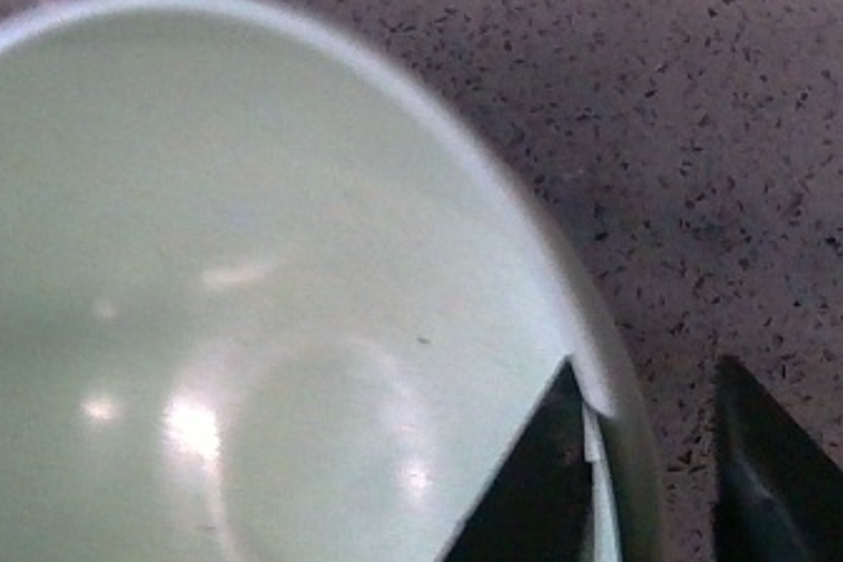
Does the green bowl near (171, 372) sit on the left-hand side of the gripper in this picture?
Yes.
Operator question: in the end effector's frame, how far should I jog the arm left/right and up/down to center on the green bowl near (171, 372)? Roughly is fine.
Left by 0.07 metres, down by 0.05 metres.
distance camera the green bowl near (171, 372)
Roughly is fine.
0.17 metres.
